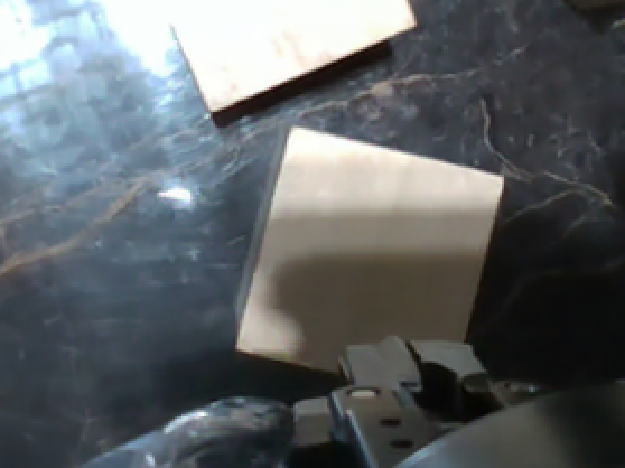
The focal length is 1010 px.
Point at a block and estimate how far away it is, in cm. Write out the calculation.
Position in the image: (375, 231)
Edges: (261, 236), (476, 290)
Span in pixels = √((476 − 261)² + (290 − 236)²) = 222 px
True span ≈ 5.7 cm
Distance = focal length × true span ÷ span in pixels = 1010 × 5.7 ÷ 222 = 25.9 cm
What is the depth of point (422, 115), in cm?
32.0
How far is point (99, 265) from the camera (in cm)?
31.8
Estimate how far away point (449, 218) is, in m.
0.262
